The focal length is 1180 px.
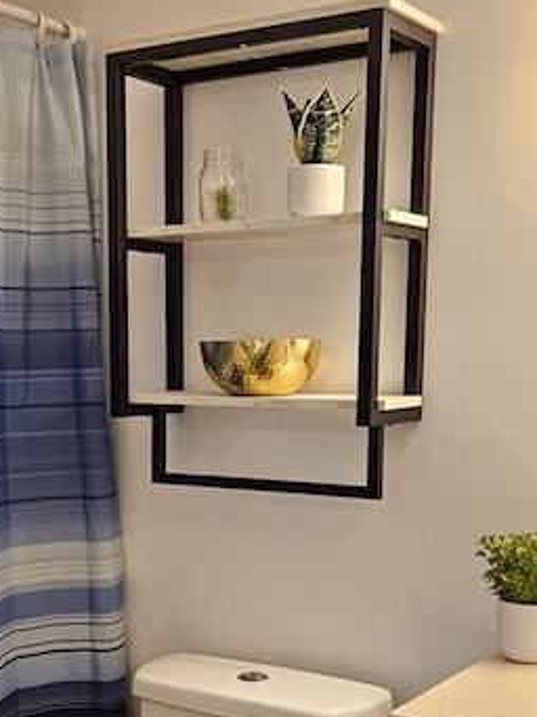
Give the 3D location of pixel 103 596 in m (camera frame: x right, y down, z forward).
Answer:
(-0.34, 0.49, 2.37)

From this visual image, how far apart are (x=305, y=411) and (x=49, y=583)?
617 mm

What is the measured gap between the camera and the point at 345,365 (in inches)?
86.6

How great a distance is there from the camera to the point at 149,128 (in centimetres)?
242

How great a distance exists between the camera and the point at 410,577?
2.13 m

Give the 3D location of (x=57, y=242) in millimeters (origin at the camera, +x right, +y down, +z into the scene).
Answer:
(-418, -225, 2373)

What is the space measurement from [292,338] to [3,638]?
0.80 meters

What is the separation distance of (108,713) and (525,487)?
97 cm

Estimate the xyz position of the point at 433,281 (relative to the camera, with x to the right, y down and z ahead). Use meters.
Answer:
(0.28, -0.13, 2.12)

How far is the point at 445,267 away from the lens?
2.11 meters

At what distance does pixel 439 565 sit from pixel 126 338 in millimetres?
719

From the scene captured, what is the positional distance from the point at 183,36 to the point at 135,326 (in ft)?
1.87

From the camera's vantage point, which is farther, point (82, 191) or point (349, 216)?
point (82, 191)

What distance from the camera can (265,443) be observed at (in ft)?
7.49

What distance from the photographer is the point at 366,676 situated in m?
2.16

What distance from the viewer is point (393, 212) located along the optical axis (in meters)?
2.01

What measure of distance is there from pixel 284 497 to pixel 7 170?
819mm

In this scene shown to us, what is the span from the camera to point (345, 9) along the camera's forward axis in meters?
1.98

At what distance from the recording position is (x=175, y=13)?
7.83 ft
